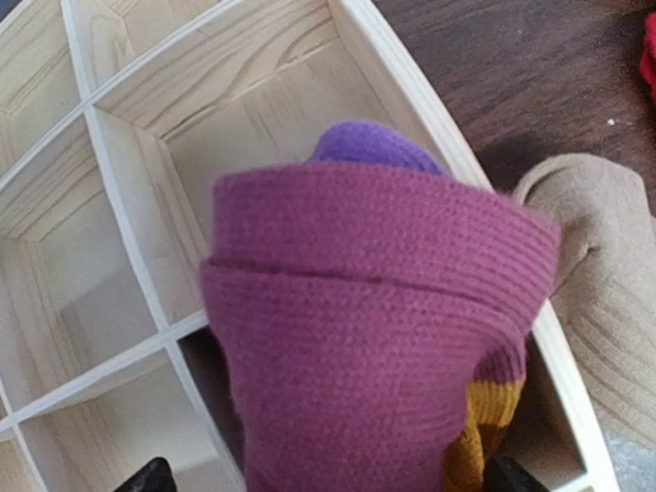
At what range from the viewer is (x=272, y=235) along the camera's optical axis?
75 millimetres

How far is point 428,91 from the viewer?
0.328ft

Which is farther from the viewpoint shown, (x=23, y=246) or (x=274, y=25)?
(x=23, y=246)

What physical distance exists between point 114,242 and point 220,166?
0.06 metres

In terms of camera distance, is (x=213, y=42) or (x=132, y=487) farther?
(x=213, y=42)

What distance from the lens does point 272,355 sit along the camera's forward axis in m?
0.07

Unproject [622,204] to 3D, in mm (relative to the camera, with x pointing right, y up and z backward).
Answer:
(90, 14, -110)

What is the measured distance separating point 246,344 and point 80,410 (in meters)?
0.13

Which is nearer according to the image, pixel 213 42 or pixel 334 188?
pixel 334 188

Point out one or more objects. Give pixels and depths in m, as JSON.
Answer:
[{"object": "rolled magenta sock", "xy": [366, 331], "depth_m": 0.067}]

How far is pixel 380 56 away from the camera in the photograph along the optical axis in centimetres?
10.3

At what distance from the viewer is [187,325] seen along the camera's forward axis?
11.2 cm

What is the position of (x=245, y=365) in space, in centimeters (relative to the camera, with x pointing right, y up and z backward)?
(-1.5, -2.2, -7.5)

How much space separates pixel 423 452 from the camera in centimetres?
6.9

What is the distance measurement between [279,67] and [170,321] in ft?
0.34

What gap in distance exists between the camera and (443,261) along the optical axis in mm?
69

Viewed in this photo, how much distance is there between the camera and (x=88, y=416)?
15.5 centimetres

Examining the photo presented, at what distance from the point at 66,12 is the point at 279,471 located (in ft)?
0.58
